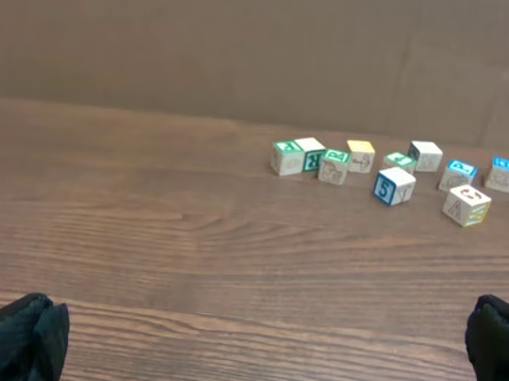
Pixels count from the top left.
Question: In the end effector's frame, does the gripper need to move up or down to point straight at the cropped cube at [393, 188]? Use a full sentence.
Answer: In the end effector's frame, pointing straight at the cropped cube at [393, 188] requires the gripper to move down.

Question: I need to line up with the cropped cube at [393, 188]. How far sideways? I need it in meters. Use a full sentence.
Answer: The off-center distance of the cropped cube at [393, 188] from the gripper centerline is 0.152 meters right.

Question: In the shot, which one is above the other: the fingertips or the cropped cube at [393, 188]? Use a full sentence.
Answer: In the shot, the cropped cube at [393, 188] is above the fingertips.

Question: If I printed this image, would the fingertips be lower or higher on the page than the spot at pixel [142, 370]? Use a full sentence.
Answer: The fingertips are higher in the image.

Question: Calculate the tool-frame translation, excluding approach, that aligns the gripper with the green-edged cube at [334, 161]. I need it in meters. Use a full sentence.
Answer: In the end effector's frame, pointing the fingers straight at the green-edged cube at [334, 161] calls for a shift of 0.094 meters right and 0.118 meters down.

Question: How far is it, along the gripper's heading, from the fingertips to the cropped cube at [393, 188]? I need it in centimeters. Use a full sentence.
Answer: Along the gripper's pointing direction, the cropped cube at [393, 188] lies ahead of the fingertips by 31.7 centimeters.

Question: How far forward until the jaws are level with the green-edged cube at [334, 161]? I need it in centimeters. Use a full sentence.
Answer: The forward offset of the green-edged cube at [334, 161] from the gripper's fingertips along the tool axis is 35.6 centimeters.

